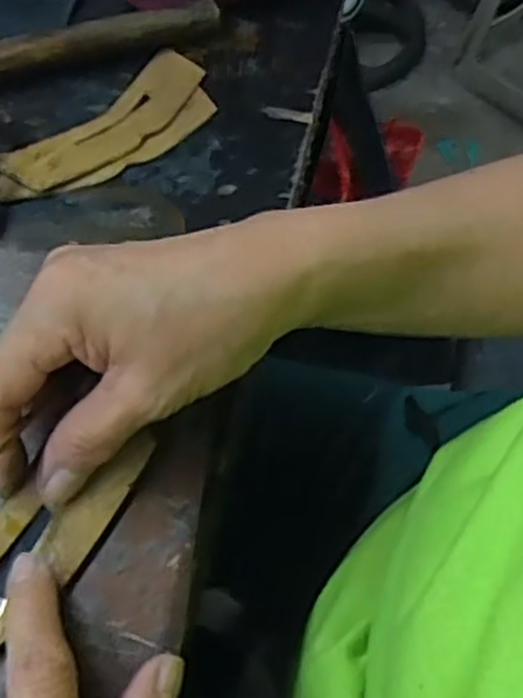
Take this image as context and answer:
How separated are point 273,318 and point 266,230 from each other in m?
0.033

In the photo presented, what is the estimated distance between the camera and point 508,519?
0.240 metres

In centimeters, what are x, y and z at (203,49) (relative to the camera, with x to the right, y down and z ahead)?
(-3.6, -18.7, 46.8)

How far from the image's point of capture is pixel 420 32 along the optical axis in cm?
170.8

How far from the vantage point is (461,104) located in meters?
1.499

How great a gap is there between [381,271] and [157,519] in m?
0.124

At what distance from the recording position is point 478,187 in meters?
0.328

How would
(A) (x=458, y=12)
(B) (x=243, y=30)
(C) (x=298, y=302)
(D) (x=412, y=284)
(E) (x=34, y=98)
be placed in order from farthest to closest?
(A) (x=458, y=12) → (B) (x=243, y=30) → (E) (x=34, y=98) → (D) (x=412, y=284) → (C) (x=298, y=302)

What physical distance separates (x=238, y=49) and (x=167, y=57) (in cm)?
4.7

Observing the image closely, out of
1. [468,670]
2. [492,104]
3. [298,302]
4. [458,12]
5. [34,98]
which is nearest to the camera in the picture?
[468,670]

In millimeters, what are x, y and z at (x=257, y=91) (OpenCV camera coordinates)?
(-2, -156, 458)

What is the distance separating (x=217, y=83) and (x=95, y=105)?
0.246 ft

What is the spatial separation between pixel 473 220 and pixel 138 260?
0.141 metres

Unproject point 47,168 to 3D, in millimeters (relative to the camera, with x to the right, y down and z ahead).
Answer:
(-115, -97, 406)

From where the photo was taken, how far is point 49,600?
264 mm

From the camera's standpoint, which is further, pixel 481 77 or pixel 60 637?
pixel 481 77

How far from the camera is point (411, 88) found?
61.28 inches

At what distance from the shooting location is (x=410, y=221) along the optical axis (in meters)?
0.305

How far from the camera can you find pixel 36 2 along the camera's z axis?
48.3cm

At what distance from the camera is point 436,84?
5.280 feet

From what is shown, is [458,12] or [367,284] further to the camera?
[458,12]

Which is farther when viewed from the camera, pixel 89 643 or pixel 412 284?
pixel 412 284

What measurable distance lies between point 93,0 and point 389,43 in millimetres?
1308
